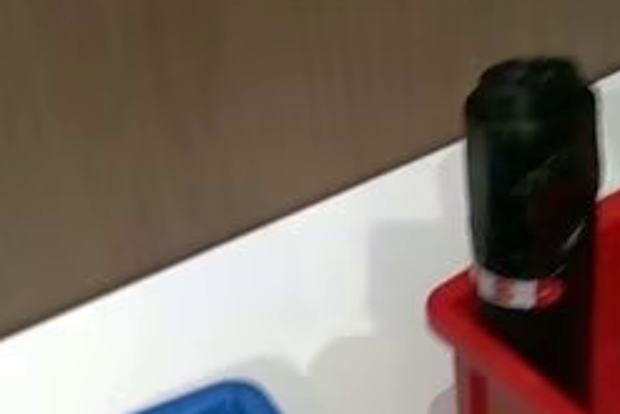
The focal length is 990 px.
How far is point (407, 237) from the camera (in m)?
0.52
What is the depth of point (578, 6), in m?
0.59
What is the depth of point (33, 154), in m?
0.46
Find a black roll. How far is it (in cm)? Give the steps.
Location: (530, 106)
Edge pixels: (473, 235), (594, 228)
Size in pixels = sqrt((594 - 473)**2 + (235 - 228)**2) = 121 px
Real size ~ 3.8 cm
Depth = focal length * real size / size in pixels = 990 * 3.8 / 121 = 31.1 cm
